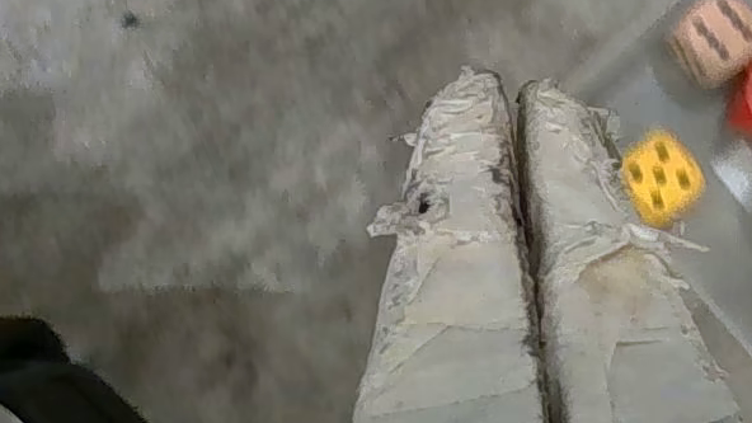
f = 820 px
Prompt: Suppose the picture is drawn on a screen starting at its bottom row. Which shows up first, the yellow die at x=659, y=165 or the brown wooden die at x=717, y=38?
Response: the yellow die

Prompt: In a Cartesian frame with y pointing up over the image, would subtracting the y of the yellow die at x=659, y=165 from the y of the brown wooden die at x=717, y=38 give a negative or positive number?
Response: positive

